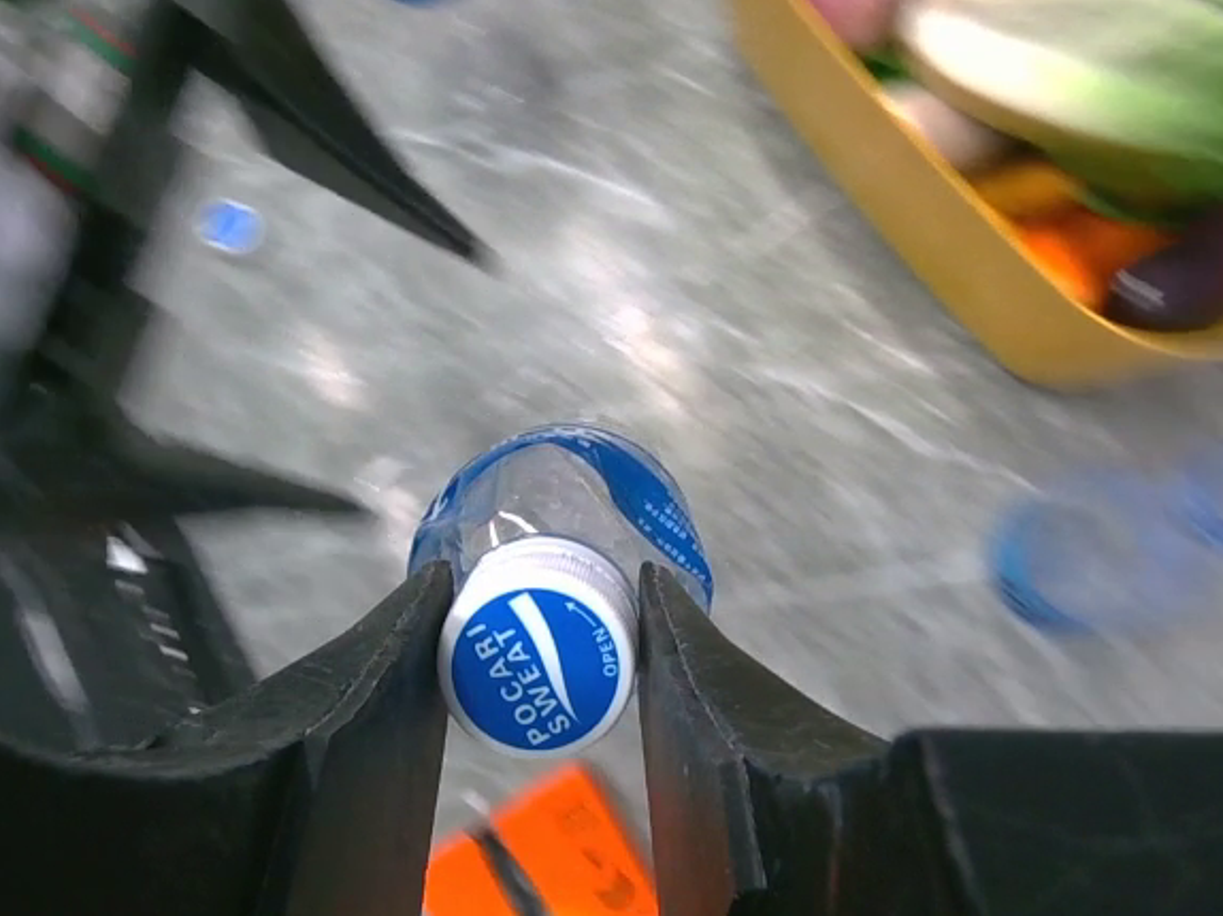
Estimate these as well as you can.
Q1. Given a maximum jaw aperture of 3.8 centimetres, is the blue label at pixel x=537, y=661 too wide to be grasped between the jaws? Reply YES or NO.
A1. NO

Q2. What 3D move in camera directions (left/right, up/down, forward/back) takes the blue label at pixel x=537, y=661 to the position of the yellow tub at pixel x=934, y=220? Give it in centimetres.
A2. 15.5 right / 13.6 up / 22.1 forward

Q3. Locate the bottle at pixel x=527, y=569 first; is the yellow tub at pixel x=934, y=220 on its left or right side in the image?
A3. right

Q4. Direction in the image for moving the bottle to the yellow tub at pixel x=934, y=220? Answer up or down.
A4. up

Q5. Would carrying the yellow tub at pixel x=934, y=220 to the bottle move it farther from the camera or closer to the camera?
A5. closer

